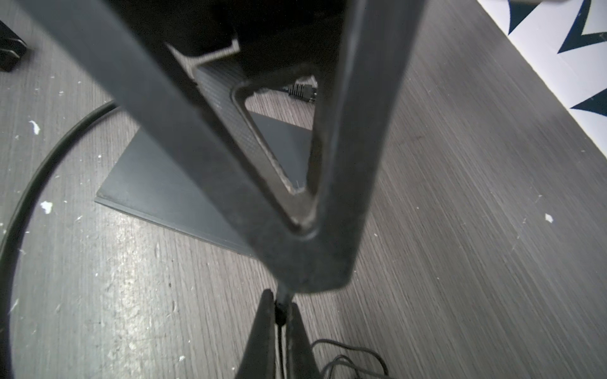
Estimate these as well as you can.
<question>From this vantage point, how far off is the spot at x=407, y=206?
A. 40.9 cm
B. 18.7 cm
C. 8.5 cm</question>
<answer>B. 18.7 cm</answer>
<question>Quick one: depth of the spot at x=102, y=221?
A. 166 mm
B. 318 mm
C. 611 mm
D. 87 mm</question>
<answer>A. 166 mm</answer>
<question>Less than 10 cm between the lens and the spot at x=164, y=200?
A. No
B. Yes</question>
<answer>A. No</answer>
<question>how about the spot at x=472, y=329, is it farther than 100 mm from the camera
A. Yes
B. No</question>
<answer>A. Yes</answer>
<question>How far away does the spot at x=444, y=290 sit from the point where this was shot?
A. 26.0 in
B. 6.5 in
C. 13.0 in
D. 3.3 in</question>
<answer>B. 6.5 in</answer>
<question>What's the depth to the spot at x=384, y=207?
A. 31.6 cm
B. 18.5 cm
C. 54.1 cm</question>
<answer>B. 18.5 cm</answer>
